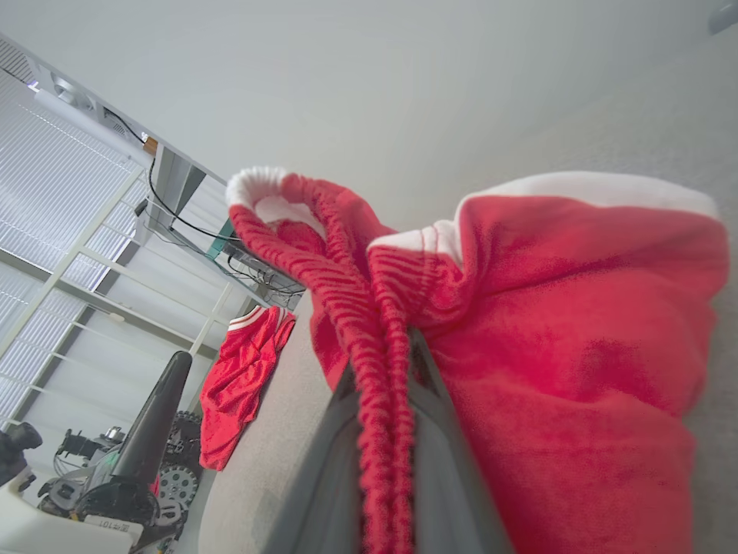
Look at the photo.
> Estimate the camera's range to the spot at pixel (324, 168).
roughly 0.84 metres
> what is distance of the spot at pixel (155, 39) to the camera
roughly 0.73 metres
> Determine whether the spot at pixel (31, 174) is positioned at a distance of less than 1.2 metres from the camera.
nope
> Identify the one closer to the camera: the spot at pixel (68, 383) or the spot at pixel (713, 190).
the spot at pixel (713, 190)
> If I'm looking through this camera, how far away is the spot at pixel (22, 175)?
roughly 2.17 metres
